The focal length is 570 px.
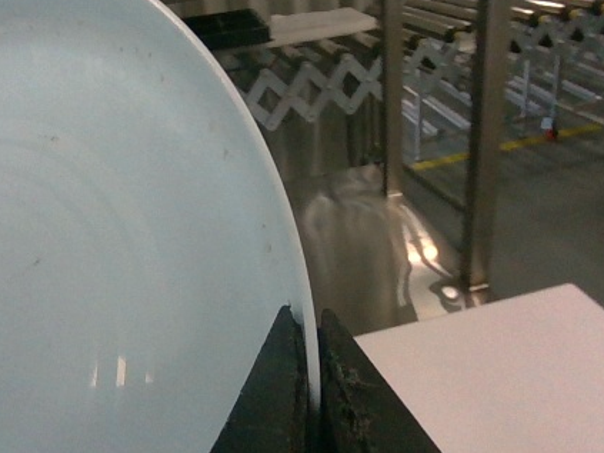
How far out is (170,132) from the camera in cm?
11.0

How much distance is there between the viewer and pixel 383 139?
1.418m

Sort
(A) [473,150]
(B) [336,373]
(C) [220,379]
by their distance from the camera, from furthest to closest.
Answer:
1. (A) [473,150]
2. (C) [220,379]
3. (B) [336,373]

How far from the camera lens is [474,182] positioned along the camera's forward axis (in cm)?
102.5

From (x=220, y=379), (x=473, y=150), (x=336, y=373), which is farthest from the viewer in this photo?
(x=473, y=150)

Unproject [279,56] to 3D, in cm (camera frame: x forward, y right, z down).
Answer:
(151.2, -6.3, -45.4)

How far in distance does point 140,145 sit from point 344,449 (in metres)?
0.069

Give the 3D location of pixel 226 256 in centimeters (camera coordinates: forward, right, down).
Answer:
(10.6, -1.4, 0.6)

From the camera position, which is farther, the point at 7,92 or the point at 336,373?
the point at 7,92

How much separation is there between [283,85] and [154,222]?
4.523ft

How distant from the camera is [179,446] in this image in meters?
0.106

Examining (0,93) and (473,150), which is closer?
(0,93)

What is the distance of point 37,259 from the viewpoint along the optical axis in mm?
123

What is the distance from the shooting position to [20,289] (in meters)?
0.124

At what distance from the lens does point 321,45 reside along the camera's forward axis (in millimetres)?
1544

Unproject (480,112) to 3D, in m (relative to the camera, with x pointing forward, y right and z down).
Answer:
(0.960, 0.290, -0.188)

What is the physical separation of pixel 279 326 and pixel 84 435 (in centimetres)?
5.2

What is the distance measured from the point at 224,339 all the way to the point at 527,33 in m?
1.928

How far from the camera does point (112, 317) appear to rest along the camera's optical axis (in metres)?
0.113

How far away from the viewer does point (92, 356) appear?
0.383 feet

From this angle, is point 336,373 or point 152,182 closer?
point 336,373

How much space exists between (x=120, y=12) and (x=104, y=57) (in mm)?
15
